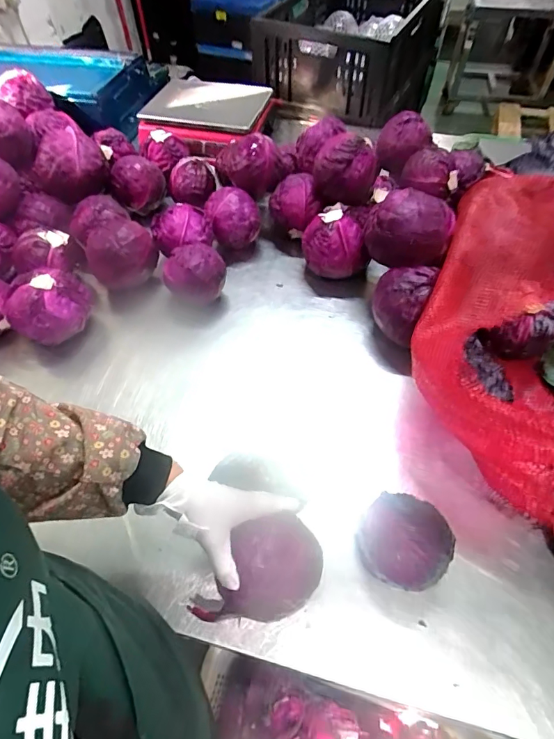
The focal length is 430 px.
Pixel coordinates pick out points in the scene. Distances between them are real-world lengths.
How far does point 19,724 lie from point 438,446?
588mm

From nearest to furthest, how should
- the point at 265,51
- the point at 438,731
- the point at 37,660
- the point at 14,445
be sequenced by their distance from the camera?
the point at 37,660, the point at 14,445, the point at 438,731, the point at 265,51

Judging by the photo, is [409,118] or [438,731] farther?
[438,731]

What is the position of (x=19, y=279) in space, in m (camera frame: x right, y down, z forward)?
(-0.436, -0.153, 0.729)

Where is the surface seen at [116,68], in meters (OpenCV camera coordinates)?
(-0.452, -0.848, 1.213)

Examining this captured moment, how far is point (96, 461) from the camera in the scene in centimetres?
39.8

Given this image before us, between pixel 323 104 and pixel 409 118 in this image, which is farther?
pixel 323 104

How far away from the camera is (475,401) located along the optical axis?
496 mm

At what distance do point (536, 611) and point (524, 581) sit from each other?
33 millimetres

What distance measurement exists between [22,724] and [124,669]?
16.3cm

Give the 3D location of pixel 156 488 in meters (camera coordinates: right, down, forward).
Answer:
(-0.125, 0.123, 0.447)

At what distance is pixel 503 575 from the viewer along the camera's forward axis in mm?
548

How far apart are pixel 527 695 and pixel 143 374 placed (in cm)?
66.7

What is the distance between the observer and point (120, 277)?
787mm

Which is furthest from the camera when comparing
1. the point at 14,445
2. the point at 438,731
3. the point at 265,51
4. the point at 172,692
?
the point at 265,51

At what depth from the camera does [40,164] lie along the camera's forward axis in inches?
34.29

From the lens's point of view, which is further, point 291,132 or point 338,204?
point 291,132

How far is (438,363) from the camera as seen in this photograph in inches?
20.67

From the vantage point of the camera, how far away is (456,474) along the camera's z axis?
24.67 inches

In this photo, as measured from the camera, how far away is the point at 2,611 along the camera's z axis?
0.682 feet

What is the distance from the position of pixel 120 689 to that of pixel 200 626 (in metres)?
0.207

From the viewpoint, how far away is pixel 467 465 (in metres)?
0.633

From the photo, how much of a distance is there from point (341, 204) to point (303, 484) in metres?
0.519
